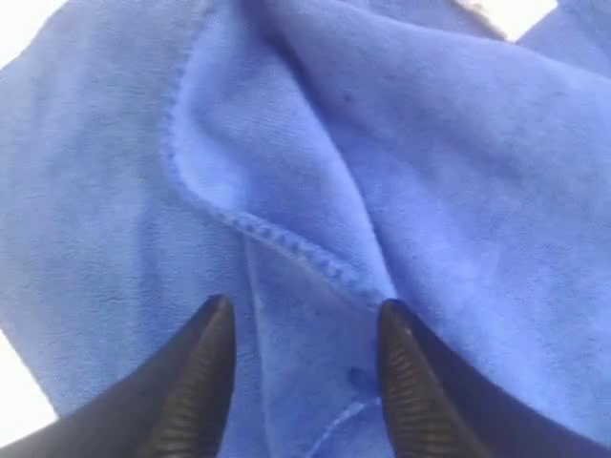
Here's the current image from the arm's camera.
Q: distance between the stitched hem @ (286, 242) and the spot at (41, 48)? The distance is about 13.6cm.
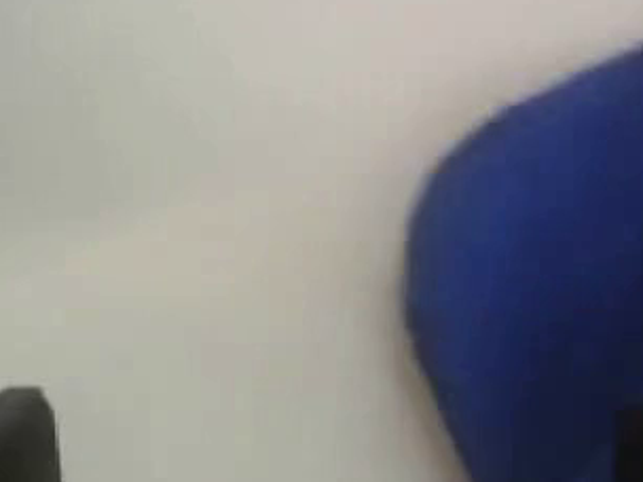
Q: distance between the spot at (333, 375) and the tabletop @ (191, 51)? The distance is about 8.2cm.
